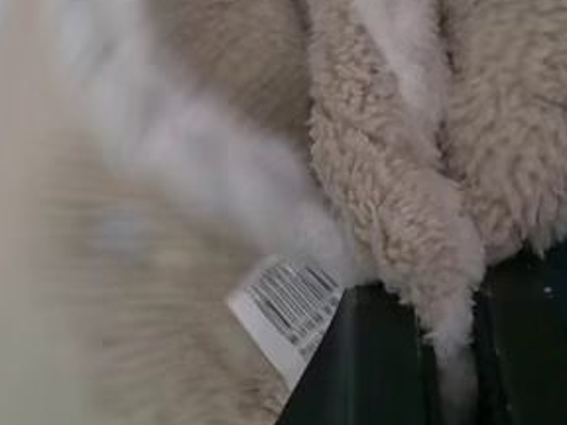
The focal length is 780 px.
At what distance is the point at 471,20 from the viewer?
0.087m

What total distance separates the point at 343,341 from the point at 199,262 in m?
0.038

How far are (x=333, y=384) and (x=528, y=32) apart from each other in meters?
0.044

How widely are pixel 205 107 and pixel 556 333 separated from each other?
54 mm

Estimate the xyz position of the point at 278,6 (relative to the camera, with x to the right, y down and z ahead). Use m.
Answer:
(0.000, -0.027, 0.101)

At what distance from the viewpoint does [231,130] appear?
0.101 meters

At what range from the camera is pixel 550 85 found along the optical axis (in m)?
0.080

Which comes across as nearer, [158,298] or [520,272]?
[520,272]

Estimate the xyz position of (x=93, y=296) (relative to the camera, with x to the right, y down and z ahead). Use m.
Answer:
(-0.027, 0.012, 0.115)

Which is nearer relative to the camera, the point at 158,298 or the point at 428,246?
the point at 428,246

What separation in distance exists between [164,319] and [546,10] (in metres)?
0.064

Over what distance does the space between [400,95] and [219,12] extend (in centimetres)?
3.0

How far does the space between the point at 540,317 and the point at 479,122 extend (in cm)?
2.3

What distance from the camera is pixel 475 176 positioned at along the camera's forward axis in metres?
0.080

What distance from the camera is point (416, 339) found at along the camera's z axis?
0.071m

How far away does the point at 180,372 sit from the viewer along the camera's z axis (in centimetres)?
10.7

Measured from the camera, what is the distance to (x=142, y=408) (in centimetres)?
10.9

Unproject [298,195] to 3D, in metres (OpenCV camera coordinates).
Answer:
(0.002, -0.002, 0.094)

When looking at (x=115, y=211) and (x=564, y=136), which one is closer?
(x=564, y=136)

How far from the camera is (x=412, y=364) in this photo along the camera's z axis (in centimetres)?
6.9

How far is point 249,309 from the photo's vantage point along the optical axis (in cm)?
10.0
